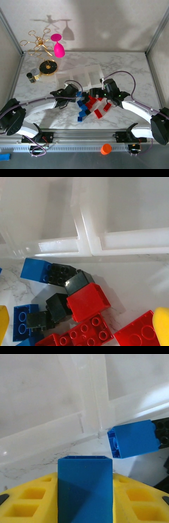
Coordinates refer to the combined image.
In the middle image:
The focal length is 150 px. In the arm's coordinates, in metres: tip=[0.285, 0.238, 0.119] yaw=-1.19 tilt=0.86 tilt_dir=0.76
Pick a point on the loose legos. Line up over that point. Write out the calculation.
Loose legos: at (85, 305)
Spot straight below the gripper: (114, 313)
Error right in the image ≈ -0.027 m
Error up in the image ≈ 0.009 m
Image right, in the arm's axes = (cos(yaw), sin(yaw)) = (cos(-1.19), sin(-1.19)) = (0.372, -0.928)
Image up, in the arm's axes = (-sin(yaw), cos(yaw)) = (0.928, 0.372)
Move = error right × image right + error up × image up = -0.027 × (0.372, -0.928) + 0.009 × (0.928, 0.372) = (-0.002, 0.028) m
Target = tip + move = (0.285, 0.238) + (-0.002, 0.028) = (0.283, 0.266) m
Distance to move = √((-0.002)² + 0.028²) = 0.028 m
Lined up already (within 0.02 m)? 0.028 ≥ 0.02, so no
